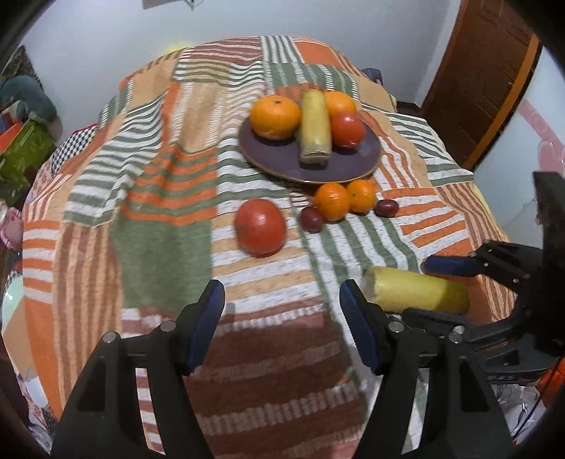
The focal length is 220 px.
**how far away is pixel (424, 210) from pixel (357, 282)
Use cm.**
14.3 cm

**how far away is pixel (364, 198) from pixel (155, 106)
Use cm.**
38.5 cm

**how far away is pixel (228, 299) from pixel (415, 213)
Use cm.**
22.3 cm

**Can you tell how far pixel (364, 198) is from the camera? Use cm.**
20.1 cm

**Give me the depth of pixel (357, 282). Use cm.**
17.0 cm

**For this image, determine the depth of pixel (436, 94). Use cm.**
133.7 cm

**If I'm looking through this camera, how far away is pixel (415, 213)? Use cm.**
22.3 cm

